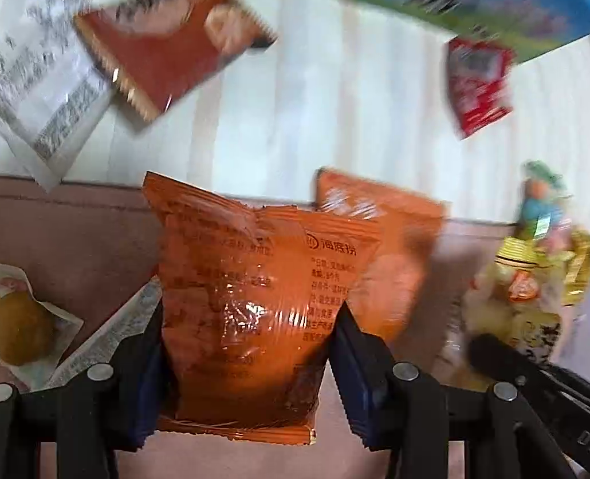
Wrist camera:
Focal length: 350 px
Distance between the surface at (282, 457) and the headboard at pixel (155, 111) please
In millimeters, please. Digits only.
no headboard in view
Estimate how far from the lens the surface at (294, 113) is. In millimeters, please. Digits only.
187
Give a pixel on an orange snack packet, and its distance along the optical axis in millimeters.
(254, 282), 91 mm
